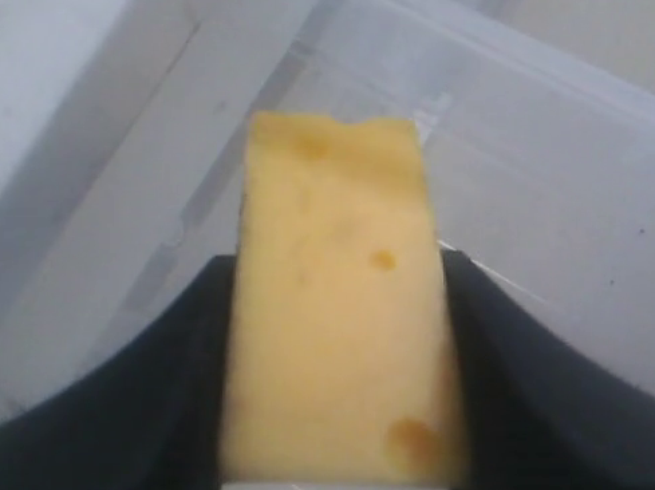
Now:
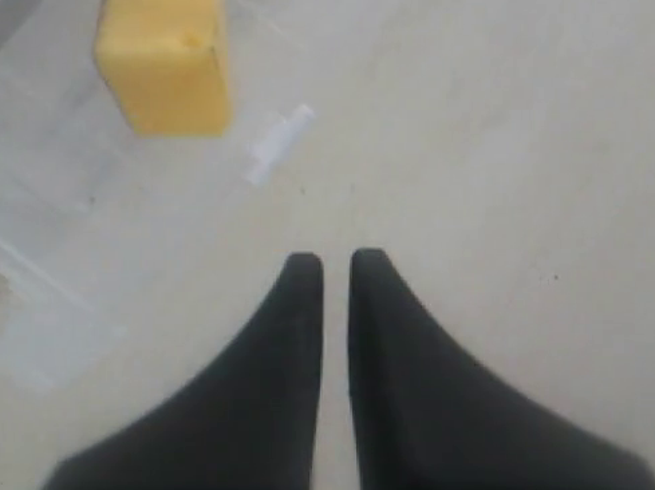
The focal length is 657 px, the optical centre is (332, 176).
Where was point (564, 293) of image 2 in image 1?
out of view
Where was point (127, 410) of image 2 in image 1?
out of view
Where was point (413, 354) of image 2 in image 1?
on the gripper
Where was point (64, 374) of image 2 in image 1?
out of view
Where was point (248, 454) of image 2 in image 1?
on the gripper
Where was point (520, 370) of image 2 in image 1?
out of view
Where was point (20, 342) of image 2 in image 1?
out of view
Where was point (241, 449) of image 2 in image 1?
on the gripper
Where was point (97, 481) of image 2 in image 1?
on the gripper
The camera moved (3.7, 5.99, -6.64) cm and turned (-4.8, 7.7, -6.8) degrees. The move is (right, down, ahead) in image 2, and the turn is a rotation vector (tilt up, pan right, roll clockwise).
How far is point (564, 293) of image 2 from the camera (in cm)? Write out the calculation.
In image 1: out of view, so can't triangulate
Depth by eye ≈ 35.1 cm
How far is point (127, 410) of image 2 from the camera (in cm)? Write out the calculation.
In image 1: out of view, so can't triangulate
Depth by eye ≈ 36.1 cm
